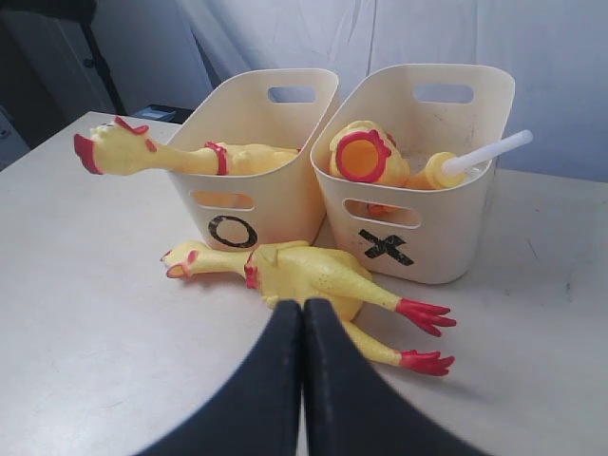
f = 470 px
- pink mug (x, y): not visible
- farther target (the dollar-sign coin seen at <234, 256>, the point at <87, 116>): no dollar-sign coin visible
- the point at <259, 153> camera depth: 0.554 m
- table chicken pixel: <313, 275>
